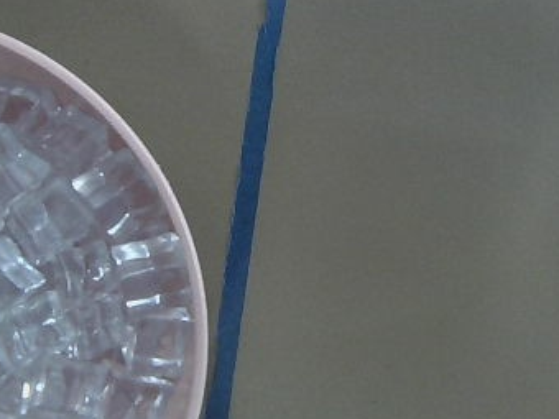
(1) Depth reading at pixel (235, 174)?
1: 17 centimetres
2: 33 centimetres
3: 64 centimetres
Solution: 2
(2) Depth reading at pixel (558, 396)?
1: 117 centimetres
2: 62 centimetres
3: 17 centimetres
4: 33 centimetres
Solution: 4
(3) Depth reading at pixel (475, 7)?
1: 21 centimetres
2: 14 centimetres
3: 32 centimetres
4: 47 centimetres
Solution: 3
(4) Depth reading at pixel (475, 367)?
1: 18 centimetres
2: 10 centimetres
3: 61 centimetres
4: 33 centimetres
Solution: 4
